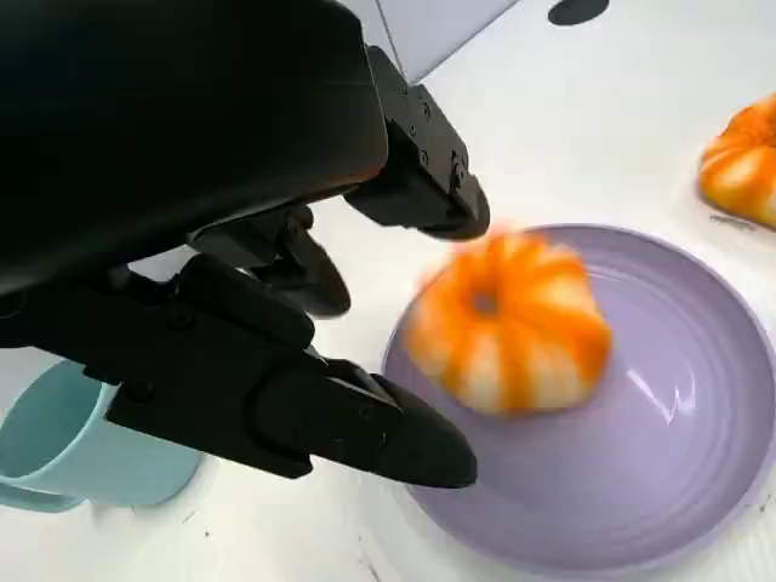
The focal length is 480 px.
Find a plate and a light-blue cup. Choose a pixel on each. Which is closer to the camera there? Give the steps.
Plate: pixel (679, 462), depth ≈ 22.3 cm
Light-blue cup: pixel (73, 444), depth ≈ 25.7 cm
Depths: 22.3 < 25.7
Closer to the camera: plate
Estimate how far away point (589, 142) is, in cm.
36.1
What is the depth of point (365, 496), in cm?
28.0
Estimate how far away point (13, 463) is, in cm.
28.4
